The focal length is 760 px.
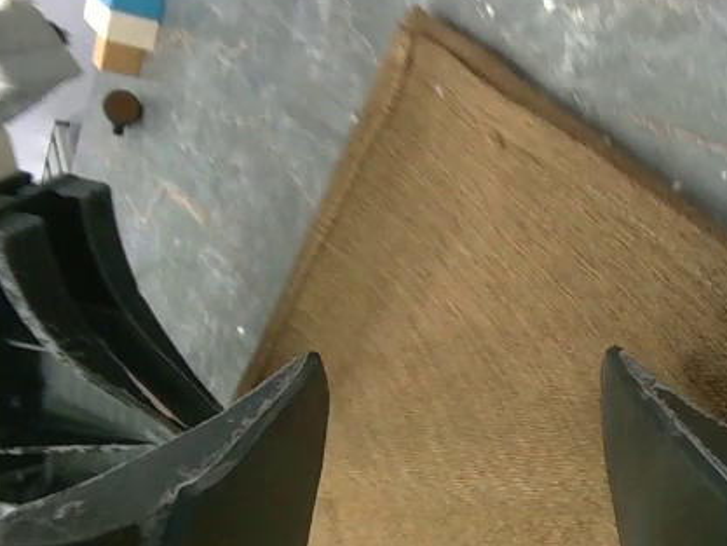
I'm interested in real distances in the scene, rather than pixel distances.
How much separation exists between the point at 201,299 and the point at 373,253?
183 millimetres

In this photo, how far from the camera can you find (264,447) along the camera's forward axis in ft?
0.345

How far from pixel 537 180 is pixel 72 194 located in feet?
0.528

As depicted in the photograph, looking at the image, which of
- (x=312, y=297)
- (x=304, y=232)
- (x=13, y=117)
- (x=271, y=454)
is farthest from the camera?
(x=304, y=232)

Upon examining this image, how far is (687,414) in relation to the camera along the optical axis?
0.339 ft

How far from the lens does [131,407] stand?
0.867 ft

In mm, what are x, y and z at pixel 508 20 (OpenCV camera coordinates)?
(44, -77, 227)

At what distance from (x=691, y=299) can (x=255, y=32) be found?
0.285 metres

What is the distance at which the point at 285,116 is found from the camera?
1.157ft

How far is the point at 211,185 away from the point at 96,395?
0.598 feet

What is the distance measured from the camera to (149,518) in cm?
7.6

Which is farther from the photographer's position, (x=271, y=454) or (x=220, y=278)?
(x=220, y=278)

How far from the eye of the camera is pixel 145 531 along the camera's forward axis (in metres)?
0.072

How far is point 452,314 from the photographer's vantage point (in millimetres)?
230

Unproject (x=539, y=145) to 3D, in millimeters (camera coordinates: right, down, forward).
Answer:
(49, -35, 204)

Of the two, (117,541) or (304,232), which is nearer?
(117,541)

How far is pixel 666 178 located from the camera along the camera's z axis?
0.572 feet

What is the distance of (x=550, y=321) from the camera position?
199 mm

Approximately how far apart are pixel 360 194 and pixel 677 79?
128 mm

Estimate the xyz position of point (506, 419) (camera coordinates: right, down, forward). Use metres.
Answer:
(0.041, 0.042, 0.213)

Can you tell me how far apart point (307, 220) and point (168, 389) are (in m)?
0.090

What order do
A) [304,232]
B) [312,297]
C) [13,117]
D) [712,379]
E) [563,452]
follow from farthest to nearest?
[304,232] > [312,297] > [13,117] > [563,452] > [712,379]

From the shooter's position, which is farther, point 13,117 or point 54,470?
point 54,470
